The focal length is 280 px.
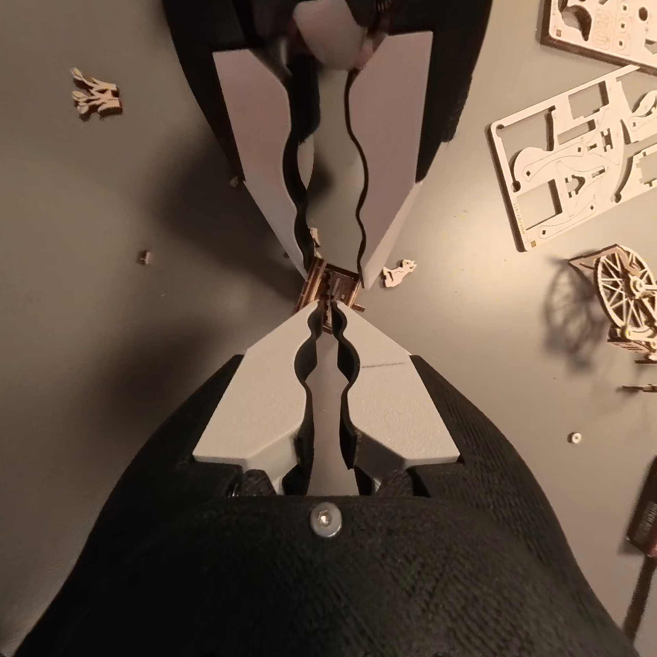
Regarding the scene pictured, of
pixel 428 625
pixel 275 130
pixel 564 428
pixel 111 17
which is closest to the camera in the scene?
pixel 428 625

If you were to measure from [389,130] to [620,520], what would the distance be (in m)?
0.407

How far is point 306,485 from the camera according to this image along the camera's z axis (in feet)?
0.623

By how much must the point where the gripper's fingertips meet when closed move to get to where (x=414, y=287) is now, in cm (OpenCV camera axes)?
(5.9, -1.5, 3.6)

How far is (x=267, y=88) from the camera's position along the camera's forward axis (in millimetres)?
95

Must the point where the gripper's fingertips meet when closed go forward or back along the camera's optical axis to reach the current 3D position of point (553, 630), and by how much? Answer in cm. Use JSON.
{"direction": "back", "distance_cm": 11.5}

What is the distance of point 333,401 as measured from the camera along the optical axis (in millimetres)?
187

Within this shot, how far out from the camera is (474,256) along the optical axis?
0.196m

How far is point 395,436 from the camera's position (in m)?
0.069

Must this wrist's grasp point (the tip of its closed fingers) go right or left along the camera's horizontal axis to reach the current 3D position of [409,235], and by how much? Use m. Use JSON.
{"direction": "right", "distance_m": 0.054}

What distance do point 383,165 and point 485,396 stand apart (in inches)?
7.40

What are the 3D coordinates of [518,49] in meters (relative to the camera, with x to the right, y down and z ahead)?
(0.126, -0.185, 0.183)

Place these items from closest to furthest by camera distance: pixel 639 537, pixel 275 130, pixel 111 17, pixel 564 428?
pixel 275 130, pixel 111 17, pixel 564 428, pixel 639 537

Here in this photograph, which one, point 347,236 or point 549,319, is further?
point 549,319

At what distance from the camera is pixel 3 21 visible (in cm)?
12.6

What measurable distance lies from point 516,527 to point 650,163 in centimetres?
32.4

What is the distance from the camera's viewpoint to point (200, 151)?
150 mm

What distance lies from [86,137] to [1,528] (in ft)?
0.705

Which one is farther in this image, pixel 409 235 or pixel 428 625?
pixel 409 235

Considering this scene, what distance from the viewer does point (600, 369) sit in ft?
0.778

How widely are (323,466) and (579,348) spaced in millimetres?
229

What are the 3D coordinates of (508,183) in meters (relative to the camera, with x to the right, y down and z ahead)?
(0.125, -0.101, 0.191)

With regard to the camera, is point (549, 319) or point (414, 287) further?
point (549, 319)

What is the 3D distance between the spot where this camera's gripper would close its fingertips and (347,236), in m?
0.051

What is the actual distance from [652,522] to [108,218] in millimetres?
497

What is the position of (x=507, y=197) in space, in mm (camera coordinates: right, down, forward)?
(126, -92, 194)

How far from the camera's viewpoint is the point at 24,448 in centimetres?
15.0
